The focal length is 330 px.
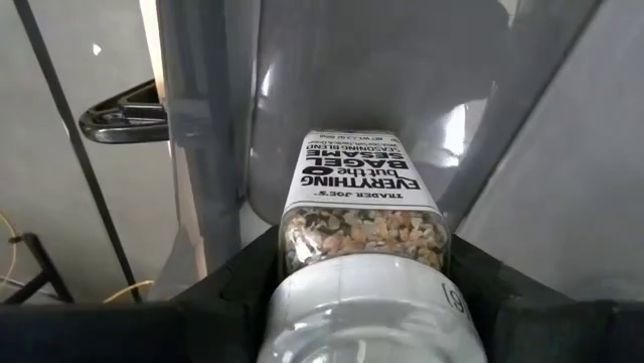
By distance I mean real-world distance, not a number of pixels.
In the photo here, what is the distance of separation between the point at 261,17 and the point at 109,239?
2.333 meters

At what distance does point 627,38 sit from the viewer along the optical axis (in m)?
0.114

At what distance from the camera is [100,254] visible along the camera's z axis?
7.100 feet

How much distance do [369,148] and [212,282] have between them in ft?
0.223

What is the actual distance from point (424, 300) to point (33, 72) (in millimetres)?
1946

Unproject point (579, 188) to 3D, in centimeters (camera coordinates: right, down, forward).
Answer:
(11.6, 0.1, 14.7)

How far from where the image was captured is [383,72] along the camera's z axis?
14.0cm

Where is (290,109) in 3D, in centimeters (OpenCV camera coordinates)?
(-1.7, -3.7, 16.2)

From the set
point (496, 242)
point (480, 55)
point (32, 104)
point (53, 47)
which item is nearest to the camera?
point (480, 55)

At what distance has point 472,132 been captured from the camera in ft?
0.473

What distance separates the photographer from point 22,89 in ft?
4.905

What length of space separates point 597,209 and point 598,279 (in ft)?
0.154

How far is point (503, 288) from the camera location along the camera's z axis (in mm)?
63

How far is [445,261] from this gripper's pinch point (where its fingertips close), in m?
0.037

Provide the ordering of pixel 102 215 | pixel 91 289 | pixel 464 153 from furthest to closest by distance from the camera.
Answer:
pixel 91 289 → pixel 102 215 → pixel 464 153

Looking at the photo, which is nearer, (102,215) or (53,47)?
(53,47)

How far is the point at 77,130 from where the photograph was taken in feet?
5.087

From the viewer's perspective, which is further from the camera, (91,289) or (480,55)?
(91,289)

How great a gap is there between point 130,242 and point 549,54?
228.2cm

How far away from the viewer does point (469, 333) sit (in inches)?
2.43

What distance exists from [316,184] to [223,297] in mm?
38

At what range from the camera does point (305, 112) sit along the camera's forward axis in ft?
0.527

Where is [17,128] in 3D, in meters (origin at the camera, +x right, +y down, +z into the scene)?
(-1.581, -0.290, 1.663)

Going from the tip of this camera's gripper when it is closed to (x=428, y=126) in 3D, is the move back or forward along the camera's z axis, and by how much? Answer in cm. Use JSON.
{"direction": "forward", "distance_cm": 3.9}

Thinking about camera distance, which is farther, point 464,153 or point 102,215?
point 102,215

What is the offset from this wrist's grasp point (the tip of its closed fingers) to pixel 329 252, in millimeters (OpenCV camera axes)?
(-9, -4, -38)

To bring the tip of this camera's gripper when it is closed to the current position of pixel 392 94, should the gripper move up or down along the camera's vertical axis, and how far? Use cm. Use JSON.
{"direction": "up", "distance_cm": 5.9}
